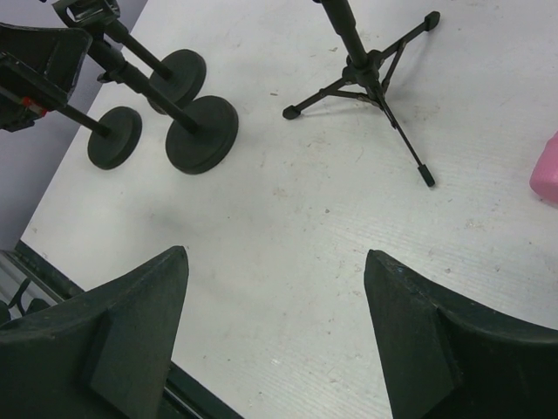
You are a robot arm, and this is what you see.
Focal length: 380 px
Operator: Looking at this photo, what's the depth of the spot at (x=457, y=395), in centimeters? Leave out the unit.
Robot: 7.2
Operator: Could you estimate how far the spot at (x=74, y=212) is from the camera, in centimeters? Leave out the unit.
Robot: 62.0
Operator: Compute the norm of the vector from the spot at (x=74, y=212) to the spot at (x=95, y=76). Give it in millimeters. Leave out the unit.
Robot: 291
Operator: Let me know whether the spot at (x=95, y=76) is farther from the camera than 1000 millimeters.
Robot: No
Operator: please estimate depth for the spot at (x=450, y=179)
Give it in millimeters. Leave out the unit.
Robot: 352
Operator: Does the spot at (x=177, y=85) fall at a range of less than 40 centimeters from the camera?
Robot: No
